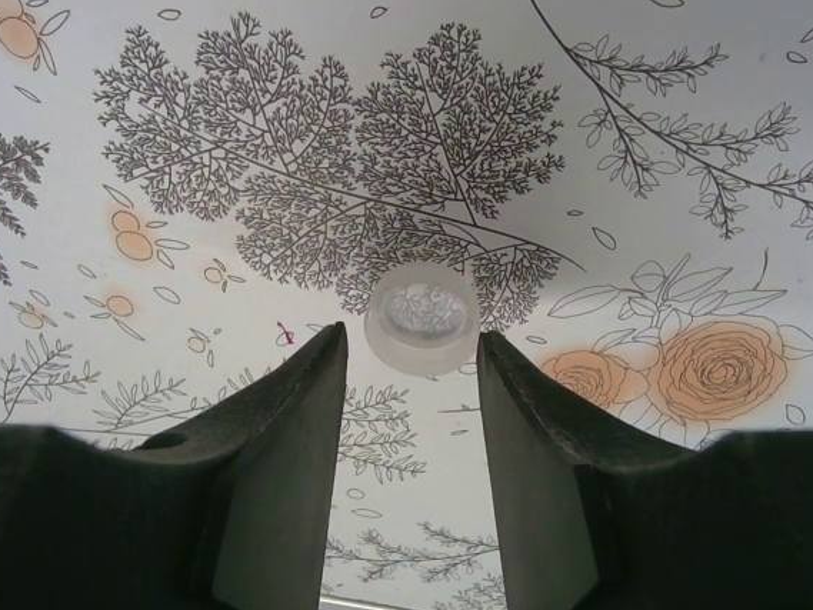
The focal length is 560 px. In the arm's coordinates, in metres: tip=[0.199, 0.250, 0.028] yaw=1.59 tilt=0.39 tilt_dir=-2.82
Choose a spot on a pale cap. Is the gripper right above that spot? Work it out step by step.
Pale cap: at (423, 316)
Where the gripper would land: (419, 301)
Gap right in the image ≈ 0.002 m
Gap up in the image ≈ -0.005 m
Image right, in the arm's axes = (cos(yaw), sin(yaw)) = (cos(1.59), sin(1.59)) = (-0.019, 1.000)
Image up, in the arm's axes = (-sin(yaw), cos(yaw)) = (-1.000, -0.019)
Move = gap right * image right + gap up * image up = 0.002 * (-0.019, 1.000) + (-0.005) * (-1.000, -0.019) = (0.005, 0.002) m
Goal = tip + move = (0.199, 0.250) + (0.005, 0.002) = (0.204, 0.252) m
Distance to move = sqrt(0.005^2 + 0.002^2) = 0.005 m
Lined up (within 0.02 m)? 0.005 < 0.02, so yes
